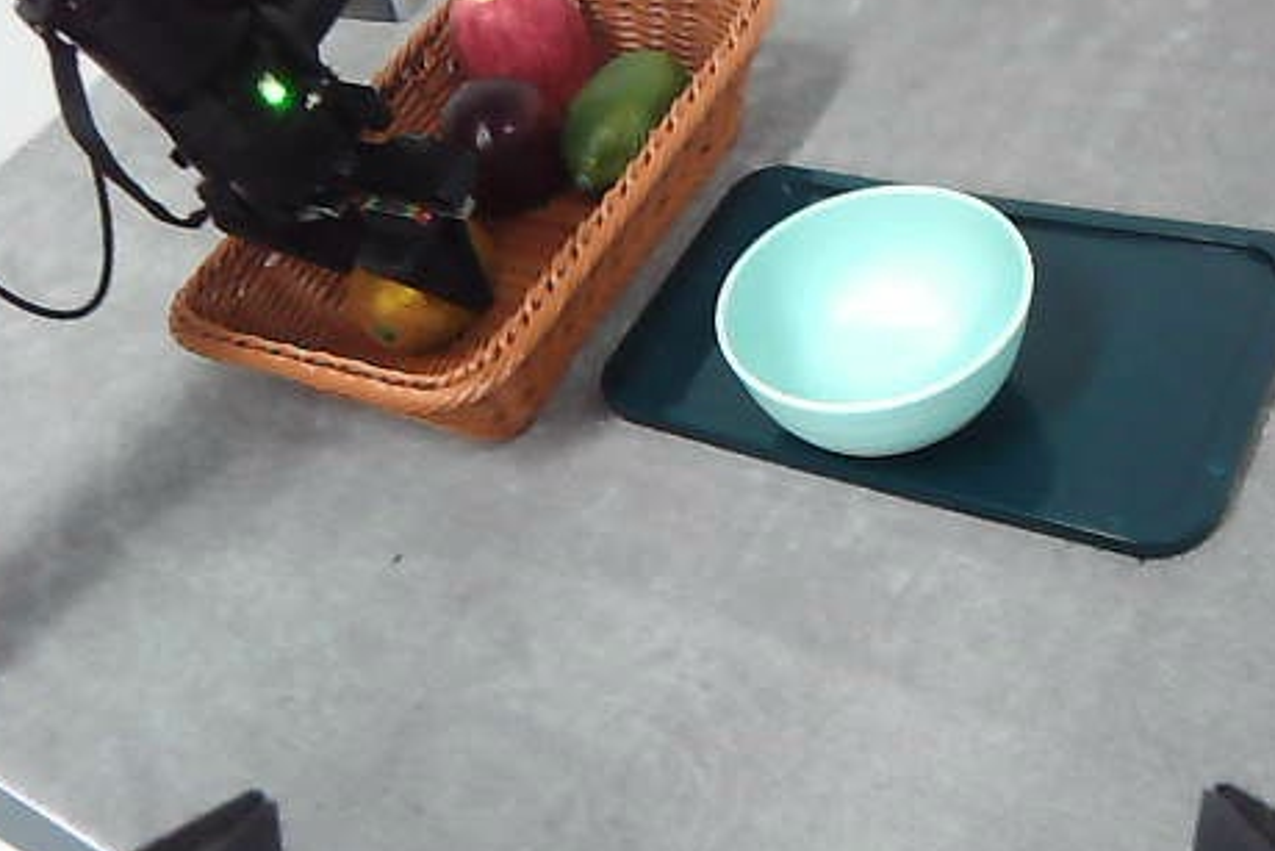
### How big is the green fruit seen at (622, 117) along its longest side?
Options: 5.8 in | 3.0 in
3.0 in

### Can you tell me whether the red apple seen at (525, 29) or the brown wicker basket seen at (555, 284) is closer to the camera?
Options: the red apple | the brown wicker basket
the brown wicker basket

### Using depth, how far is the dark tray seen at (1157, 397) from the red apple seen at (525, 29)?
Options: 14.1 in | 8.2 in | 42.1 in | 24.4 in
14.1 in

